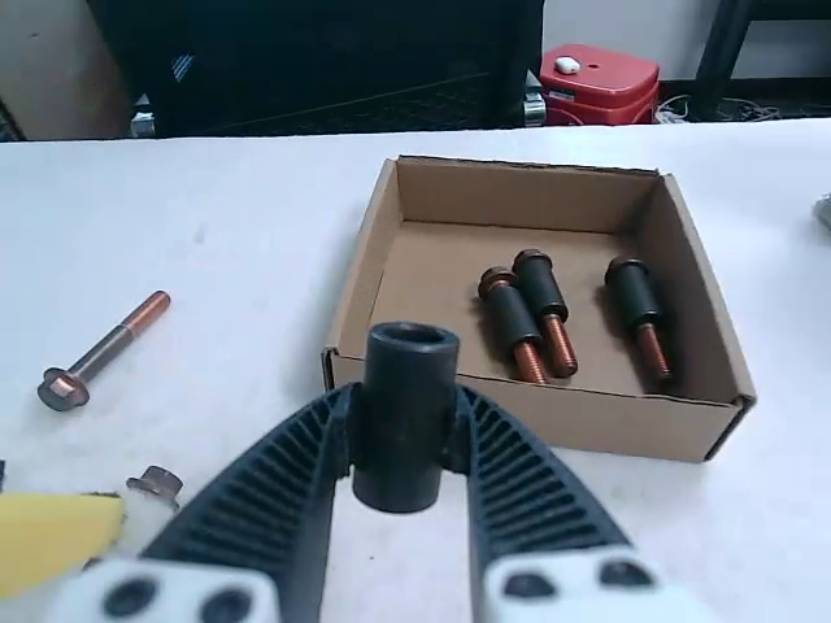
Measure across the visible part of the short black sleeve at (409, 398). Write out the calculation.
Actual size ≈ 4.1 cm
Opposite edges: (409, 322), (409, 513)
Size in the image = 513 − 322 = 191 px
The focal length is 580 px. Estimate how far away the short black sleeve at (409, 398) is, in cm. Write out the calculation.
Depth = focal length × actual size ÷ size in the image = 580 × 4.1 ÷ 191 = 12.5 cm
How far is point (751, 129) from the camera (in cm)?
44.7
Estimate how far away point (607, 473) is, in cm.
22.8
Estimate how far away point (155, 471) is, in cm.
21.3
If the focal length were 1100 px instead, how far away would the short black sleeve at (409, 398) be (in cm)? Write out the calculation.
Depth = focal length × actual size ÷ size in the image = 1100 × 4.1 ÷ 191 = 23.6 cm
